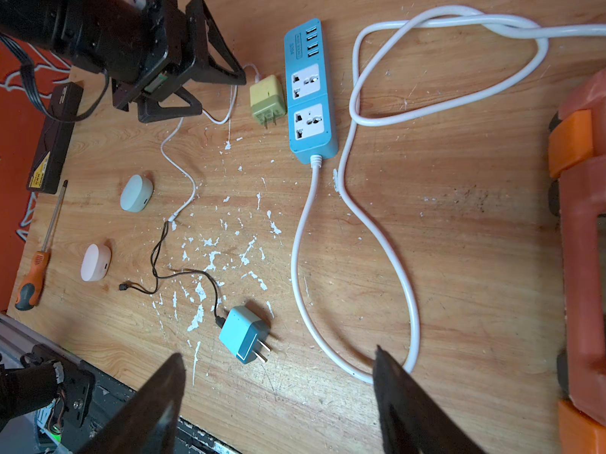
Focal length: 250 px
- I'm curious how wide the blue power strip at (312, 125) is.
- Approximately 53 millimeters.
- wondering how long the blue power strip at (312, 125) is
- Maybe 162 millimeters.
